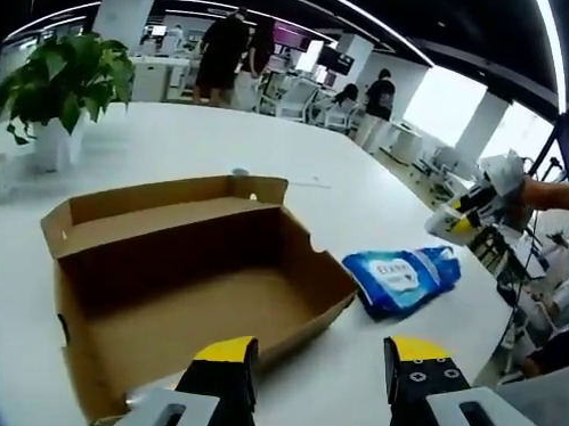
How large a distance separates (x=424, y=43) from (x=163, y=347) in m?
5.85

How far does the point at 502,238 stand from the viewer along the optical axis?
0.59 m

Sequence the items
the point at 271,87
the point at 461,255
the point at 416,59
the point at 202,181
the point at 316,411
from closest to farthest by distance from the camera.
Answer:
1. the point at 316,411
2. the point at 202,181
3. the point at 461,255
4. the point at 271,87
5. the point at 416,59

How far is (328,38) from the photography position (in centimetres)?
554.1

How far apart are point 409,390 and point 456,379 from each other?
19 millimetres

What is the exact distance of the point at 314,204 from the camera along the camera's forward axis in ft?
1.77

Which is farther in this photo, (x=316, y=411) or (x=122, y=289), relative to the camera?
(x=122, y=289)

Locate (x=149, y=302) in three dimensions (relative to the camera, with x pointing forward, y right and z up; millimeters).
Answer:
(242, -165, -100)

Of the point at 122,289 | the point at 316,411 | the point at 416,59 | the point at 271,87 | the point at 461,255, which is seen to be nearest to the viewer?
the point at 316,411

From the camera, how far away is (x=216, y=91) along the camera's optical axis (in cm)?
250.0

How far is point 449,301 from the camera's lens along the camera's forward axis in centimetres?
39.6

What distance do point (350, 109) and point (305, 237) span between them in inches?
142.75

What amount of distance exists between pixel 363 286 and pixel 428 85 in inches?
234.85

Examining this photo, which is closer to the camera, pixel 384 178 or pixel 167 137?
pixel 167 137

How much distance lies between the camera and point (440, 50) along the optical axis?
11.068 feet

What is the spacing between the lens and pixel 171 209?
1.088ft

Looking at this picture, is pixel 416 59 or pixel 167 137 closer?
pixel 167 137

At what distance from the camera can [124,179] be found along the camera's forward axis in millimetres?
409

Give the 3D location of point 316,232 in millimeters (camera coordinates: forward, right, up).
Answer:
(456, 61, -38)

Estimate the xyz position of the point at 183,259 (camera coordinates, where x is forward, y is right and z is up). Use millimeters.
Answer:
(268, -123, -52)

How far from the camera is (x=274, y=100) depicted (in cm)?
274.1

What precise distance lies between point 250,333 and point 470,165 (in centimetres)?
471.4

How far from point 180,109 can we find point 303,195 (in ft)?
2.13
